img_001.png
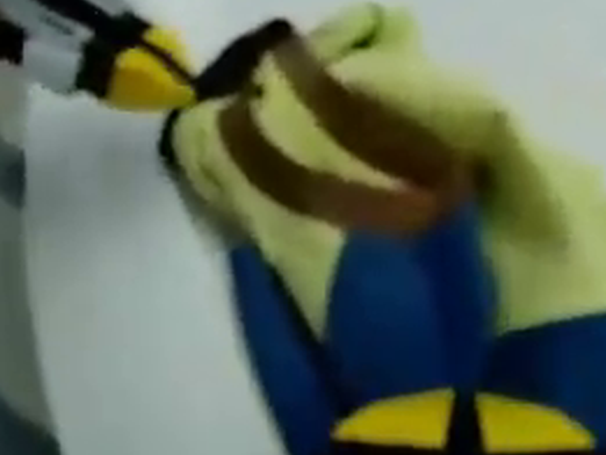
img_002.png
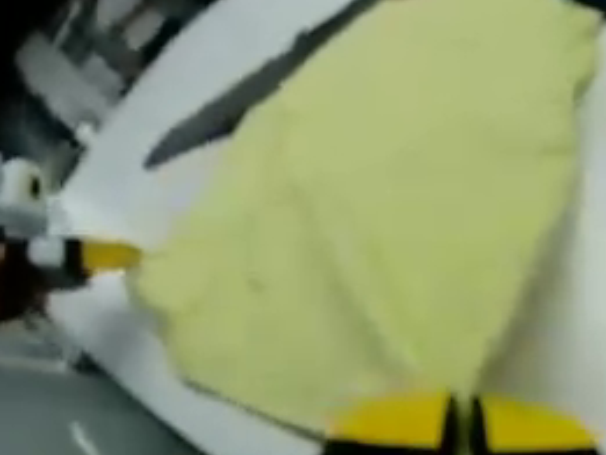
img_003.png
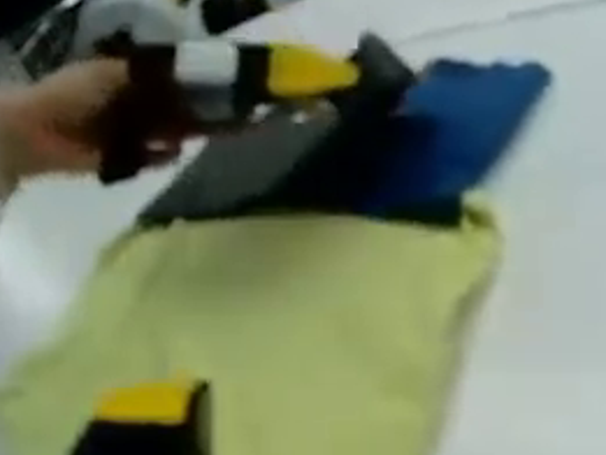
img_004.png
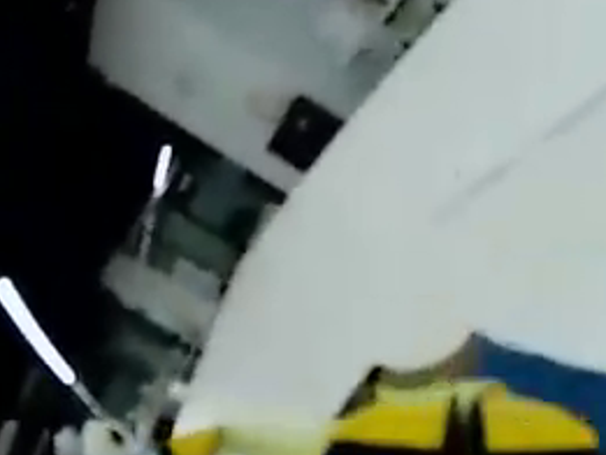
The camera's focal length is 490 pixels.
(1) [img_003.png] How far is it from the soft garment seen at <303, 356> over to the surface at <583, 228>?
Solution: Around 13.6 cm
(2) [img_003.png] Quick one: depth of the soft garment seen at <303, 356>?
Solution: Around 21.4 cm
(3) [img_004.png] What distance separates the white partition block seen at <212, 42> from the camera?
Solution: Around 275.4 cm
